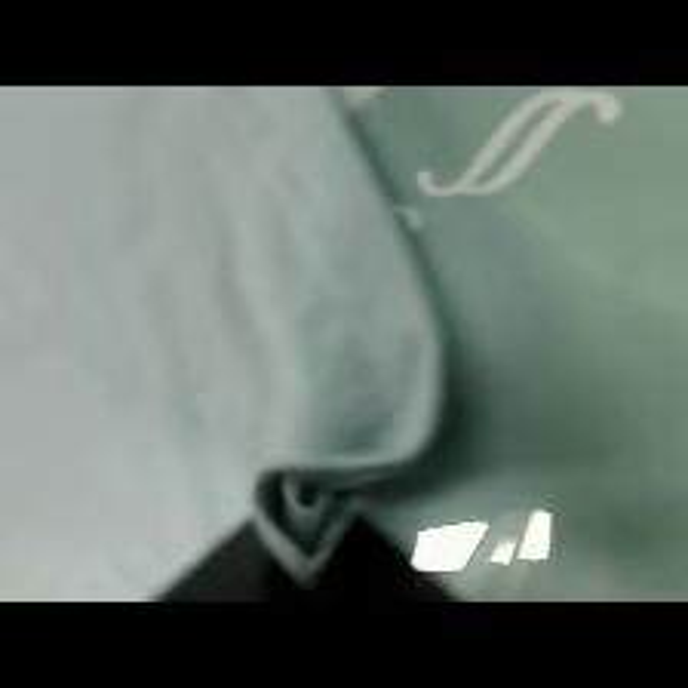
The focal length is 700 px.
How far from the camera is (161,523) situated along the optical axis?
236mm
